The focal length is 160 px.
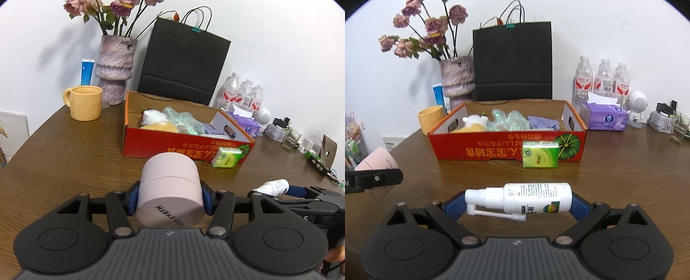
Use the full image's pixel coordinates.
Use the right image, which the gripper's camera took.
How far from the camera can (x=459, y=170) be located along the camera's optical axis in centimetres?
31.0

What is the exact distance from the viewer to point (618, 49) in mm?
399

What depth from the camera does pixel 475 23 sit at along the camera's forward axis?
45.2 centimetres

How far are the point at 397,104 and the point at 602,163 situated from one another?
1.077 meters

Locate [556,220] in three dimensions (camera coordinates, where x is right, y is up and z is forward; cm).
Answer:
(5.4, -8.9, 20.5)

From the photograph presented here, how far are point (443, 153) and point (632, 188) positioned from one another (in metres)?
0.395

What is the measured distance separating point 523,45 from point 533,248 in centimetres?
49.0

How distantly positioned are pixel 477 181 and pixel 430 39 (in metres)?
0.446

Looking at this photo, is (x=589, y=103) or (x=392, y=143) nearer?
(x=589, y=103)

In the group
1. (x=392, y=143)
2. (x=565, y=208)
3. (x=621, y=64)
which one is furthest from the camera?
(x=392, y=143)

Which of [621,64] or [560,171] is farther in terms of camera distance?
[621,64]

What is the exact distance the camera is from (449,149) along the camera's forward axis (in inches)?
12.67

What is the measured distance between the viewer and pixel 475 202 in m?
0.122

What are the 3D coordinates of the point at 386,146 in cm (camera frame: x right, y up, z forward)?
(-107.2, 7.9, 98.3)

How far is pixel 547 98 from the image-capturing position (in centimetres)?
46.3

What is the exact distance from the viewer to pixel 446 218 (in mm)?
70

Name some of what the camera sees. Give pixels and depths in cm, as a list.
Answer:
- green tissue pack (540, 157): 28.7 cm
- red cardboard box (496, 149): 31.1 cm
- purple tissue pack (603, 118): 41.2 cm
- brown table (614, 172): 27.7 cm
- plush toy (474, 123): 35.1 cm
- white spray bottle (528, 198): 11.9 cm

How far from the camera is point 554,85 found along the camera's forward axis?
546mm
